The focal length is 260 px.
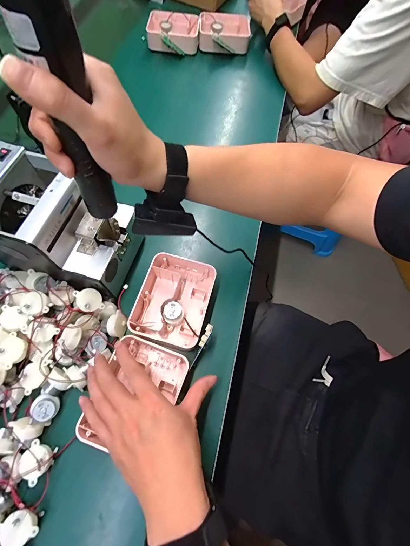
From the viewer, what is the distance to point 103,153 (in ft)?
0.690

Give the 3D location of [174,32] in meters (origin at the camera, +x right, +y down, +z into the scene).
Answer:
(-0.077, -0.607, 0.658)

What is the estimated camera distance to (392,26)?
1.510 ft

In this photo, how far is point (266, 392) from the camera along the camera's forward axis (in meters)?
0.450

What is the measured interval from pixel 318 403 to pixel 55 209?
0.485 metres

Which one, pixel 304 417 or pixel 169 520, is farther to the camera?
pixel 304 417

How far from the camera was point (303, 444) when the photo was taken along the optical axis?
0.414 metres

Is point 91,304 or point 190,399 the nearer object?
point 190,399

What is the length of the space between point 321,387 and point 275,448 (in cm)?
12.5

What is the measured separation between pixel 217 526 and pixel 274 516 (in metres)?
0.215

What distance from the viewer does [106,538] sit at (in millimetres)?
298

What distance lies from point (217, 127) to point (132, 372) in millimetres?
539

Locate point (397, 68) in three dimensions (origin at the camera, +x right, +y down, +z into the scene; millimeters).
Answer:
(382, -407, 519)

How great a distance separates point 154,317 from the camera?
0.412 metres

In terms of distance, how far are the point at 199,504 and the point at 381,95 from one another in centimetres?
77.9

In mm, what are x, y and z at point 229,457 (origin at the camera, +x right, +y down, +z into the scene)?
(37, 282, 400)

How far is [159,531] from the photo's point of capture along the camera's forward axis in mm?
225

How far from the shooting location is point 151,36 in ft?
2.090

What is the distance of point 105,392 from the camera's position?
0.287 meters

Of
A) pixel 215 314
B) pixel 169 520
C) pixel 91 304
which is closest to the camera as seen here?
pixel 169 520

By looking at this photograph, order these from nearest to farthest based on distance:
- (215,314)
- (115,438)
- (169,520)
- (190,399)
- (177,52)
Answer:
(169,520) < (115,438) < (190,399) < (215,314) < (177,52)

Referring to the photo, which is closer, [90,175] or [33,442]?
[90,175]

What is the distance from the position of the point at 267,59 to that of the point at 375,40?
25.8 cm
